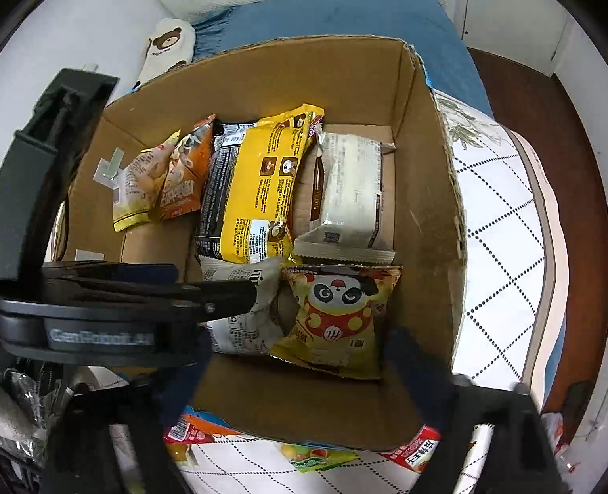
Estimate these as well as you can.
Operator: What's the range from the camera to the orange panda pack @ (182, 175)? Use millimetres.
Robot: 207 millimetres
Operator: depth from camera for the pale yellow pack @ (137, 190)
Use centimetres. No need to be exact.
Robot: 21 centimetres
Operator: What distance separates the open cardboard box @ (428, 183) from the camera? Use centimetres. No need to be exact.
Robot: 13 centimetres
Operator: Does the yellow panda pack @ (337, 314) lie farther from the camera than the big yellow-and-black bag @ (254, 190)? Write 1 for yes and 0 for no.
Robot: 0
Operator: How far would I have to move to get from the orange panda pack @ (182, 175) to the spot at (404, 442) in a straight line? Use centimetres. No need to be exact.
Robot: 26 centimetres
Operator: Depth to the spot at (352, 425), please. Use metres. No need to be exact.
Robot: 0.10 metres
